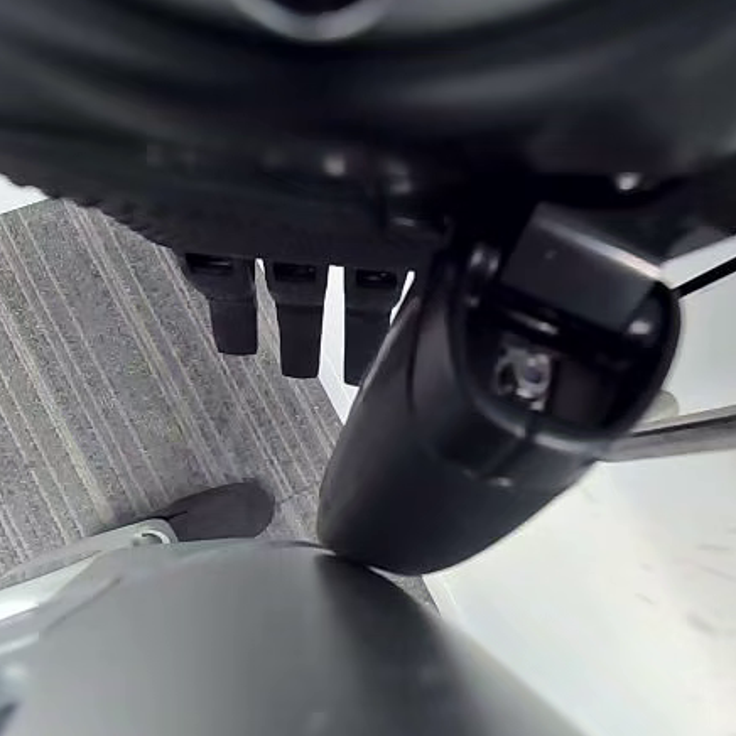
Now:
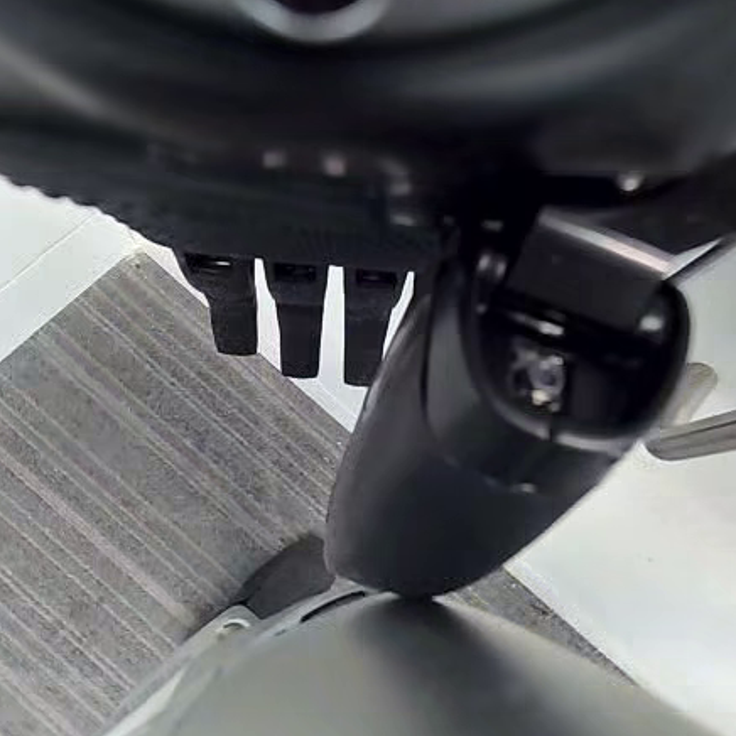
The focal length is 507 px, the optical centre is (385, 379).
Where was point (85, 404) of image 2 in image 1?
[91, 275]
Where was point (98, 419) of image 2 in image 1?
[98, 295]
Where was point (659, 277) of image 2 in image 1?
on the gripper
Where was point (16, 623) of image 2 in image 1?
out of view
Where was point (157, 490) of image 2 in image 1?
[127, 383]
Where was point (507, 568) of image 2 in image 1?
[426, 586]
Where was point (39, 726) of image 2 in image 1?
out of view
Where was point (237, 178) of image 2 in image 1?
on the gripper
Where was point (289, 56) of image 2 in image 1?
on the gripper
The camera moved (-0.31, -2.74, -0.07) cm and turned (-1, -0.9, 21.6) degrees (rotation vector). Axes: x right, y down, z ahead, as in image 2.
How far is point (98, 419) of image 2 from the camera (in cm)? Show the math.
Same point in image 1: (98, 295)
Lens distortion: small
With the camera's turn undone = (98, 295) rotated by (1, 0.9, -21.6) degrees = (96, 396)
Parallax in y = 396 - 419 = -23 px
Pixels from centre = 396 - 379 = 17 px
Depth = (focal length * move down - pixels from centre * move ahead) / parallax = (507 * (-2.74) - 17 * (-0.07)) / (-23) = (-1389.18 - (-1.19)) / (-23) = -1387.99 / (-23) = 60.3 cm
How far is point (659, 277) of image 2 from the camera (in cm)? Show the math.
Same point in image 1: it moves with the camera, so can't triangulate
Depth: about 5.6 cm
